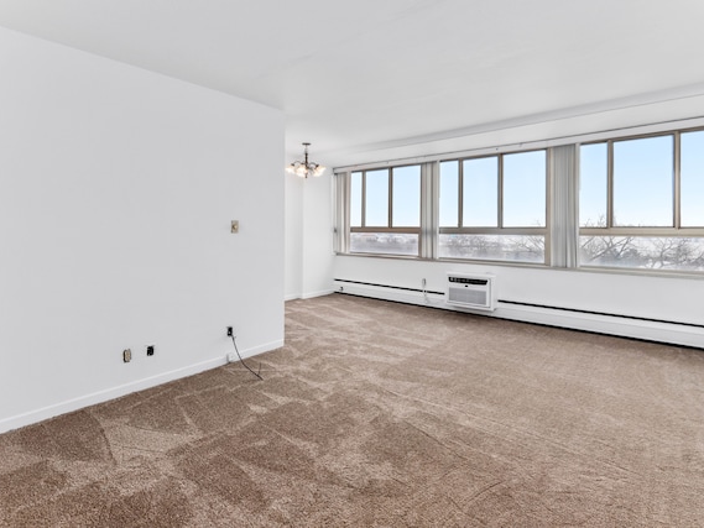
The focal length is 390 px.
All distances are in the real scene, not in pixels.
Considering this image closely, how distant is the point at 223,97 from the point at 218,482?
3.33m

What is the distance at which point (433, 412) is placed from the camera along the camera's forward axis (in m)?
2.92

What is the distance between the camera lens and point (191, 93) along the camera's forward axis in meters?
3.63

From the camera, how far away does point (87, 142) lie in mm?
3032

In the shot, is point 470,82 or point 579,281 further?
point 579,281

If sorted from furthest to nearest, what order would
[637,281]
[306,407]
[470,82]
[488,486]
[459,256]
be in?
1. [459,256]
2. [637,281]
3. [470,82]
4. [306,407]
5. [488,486]

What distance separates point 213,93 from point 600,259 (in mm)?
5231

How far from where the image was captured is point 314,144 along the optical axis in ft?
20.2

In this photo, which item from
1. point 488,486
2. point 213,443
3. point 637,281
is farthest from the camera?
point 637,281

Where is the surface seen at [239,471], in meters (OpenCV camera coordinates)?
(-0.63, 1.17, 2.22)

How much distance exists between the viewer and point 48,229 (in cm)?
288

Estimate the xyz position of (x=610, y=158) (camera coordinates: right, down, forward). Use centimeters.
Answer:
(348, -141, 511)

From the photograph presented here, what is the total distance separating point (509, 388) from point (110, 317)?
336 cm

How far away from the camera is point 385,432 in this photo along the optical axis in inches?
104

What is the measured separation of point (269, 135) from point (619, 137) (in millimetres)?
4482

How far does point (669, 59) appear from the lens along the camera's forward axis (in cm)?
304

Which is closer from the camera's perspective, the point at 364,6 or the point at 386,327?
the point at 364,6

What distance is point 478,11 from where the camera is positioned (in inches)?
94.6

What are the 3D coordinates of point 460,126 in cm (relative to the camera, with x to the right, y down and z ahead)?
(148, -186, 522)

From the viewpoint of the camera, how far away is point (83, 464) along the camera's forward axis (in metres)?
2.32

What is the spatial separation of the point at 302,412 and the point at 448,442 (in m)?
1.08

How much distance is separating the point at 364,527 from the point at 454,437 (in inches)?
39.4

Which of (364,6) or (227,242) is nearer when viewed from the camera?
(364,6)
